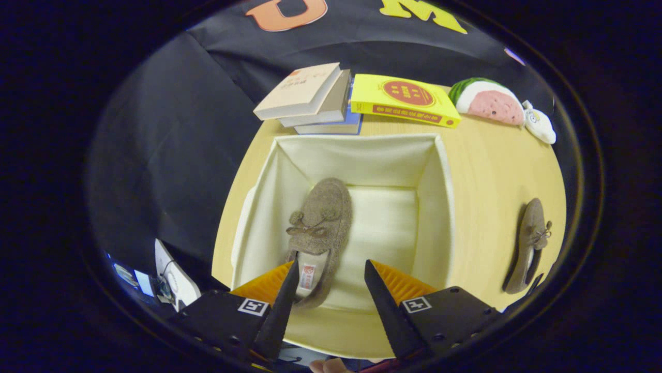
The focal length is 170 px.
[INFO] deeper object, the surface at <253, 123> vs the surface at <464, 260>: the surface at <253, 123>
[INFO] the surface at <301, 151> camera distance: 7.8 inches
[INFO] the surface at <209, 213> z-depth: 26.4 inches
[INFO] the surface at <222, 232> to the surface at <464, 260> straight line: 20.8 inches
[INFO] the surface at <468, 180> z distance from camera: 10.1 inches
